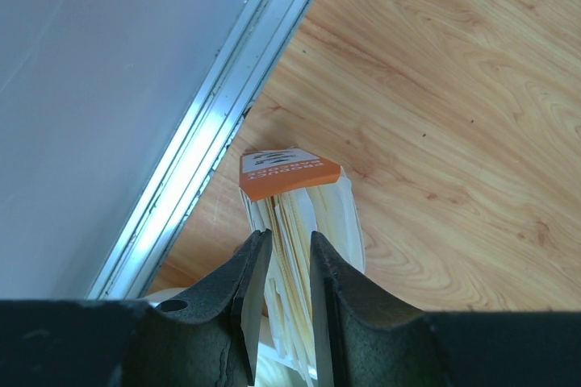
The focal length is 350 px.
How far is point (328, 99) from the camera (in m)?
0.295
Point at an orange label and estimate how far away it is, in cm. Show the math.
Pixel: (287, 171)
Opposite edges: (239, 180), (328, 159)
Size in the image = sqrt((328 - 239)^2 + (180 - 159)^2) = 91 px
Physical size: about 4.8 cm
Depth = focal length * physical size / size in the image = 350 * 4.8 / 91 = 18.5 cm
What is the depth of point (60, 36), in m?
0.125
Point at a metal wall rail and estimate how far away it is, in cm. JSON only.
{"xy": [185, 169], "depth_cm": 32.8}
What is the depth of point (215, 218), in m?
0.312
